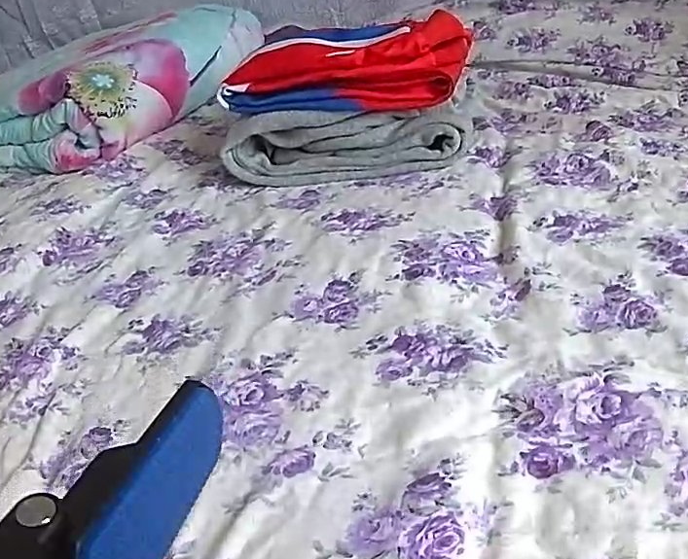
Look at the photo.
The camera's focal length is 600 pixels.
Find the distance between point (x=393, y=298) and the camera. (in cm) 33.5 cm
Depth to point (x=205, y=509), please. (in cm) 22.2 cm
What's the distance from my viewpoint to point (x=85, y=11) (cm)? 98.3 cm
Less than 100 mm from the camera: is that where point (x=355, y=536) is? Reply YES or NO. NO
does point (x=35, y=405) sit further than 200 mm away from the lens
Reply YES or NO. YES
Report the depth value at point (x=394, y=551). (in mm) 192 mm
